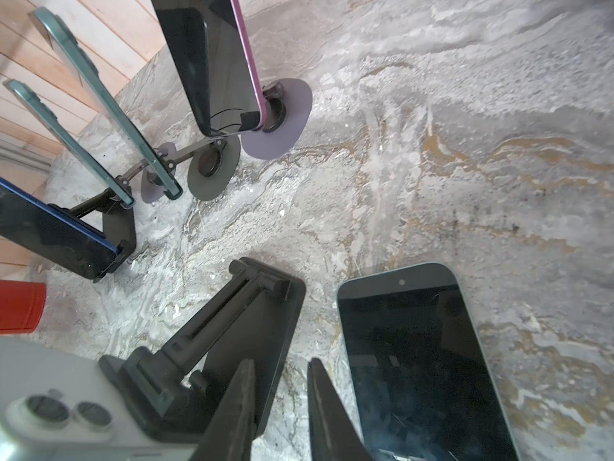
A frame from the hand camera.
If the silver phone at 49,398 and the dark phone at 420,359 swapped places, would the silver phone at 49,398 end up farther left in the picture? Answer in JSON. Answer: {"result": "no"}
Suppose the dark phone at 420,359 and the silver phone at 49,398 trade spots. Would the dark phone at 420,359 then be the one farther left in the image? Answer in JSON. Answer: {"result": "yes"}
